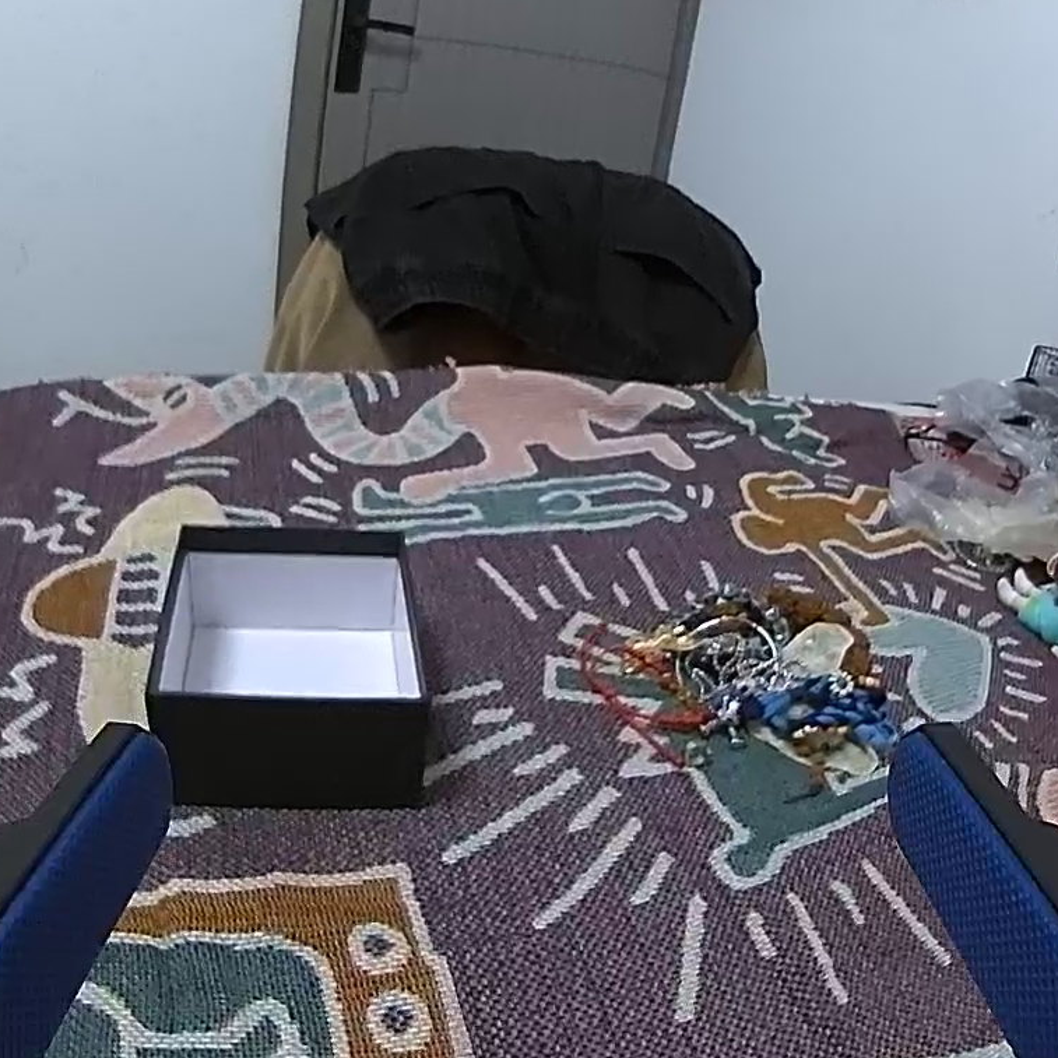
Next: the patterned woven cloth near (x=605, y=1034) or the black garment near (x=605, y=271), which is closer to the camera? The patterned woven cloth is nearer.
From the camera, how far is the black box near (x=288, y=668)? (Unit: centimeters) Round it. It's about 38 centimeters away.
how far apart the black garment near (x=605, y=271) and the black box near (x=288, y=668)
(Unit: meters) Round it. It comes to 0.61 meters.
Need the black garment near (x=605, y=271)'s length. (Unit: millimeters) I'd say 486 millimeters.
